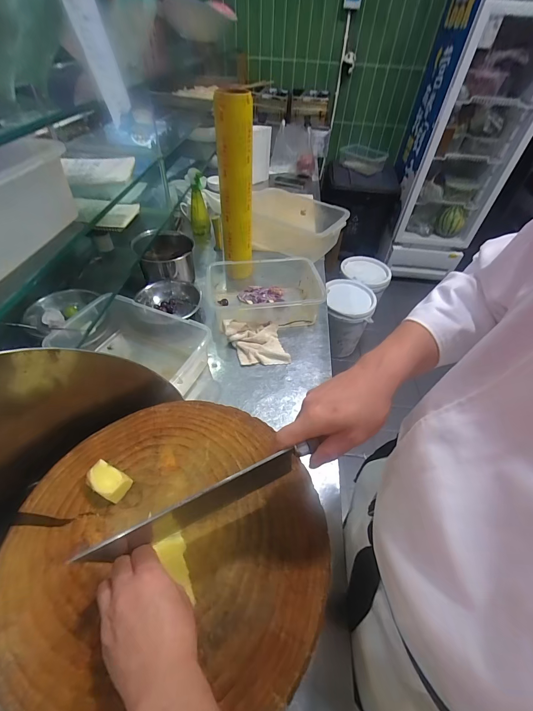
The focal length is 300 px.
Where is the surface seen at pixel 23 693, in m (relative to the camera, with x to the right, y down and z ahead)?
(-0.242, 0.336, 0.296)

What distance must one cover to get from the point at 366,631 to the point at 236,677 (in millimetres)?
163

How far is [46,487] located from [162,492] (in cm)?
16.2

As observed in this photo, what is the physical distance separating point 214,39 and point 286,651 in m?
2.004

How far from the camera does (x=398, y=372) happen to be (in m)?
0.305

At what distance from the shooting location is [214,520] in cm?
40.9

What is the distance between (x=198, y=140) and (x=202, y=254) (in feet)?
2.360

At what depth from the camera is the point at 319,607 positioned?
1.155 ft

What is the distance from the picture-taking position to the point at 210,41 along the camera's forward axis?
4.290 feet

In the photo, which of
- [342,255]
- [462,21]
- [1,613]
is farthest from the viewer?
[342,255]

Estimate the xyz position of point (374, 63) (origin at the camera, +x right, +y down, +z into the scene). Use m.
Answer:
(0.650, -1.764, 1.794)

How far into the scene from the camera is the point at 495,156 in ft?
5.676

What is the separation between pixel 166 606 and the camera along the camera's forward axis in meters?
0.283

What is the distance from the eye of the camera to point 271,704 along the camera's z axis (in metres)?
0.301

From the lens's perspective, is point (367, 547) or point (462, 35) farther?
point (462, 35)

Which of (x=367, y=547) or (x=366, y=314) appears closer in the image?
(x=367, y=547)

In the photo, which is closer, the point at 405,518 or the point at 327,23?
the point at 405,518

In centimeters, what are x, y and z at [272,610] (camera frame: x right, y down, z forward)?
(0.7, 29.8, 34.8)

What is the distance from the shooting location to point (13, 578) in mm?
356

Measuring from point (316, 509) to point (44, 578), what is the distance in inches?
13.71

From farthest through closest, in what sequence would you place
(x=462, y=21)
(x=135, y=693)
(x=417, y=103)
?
1. (x=417, y=103)
2. (x=462, y=21)
3. (x=135, y=693)

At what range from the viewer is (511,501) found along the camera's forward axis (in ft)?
0.634

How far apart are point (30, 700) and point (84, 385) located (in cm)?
34.9
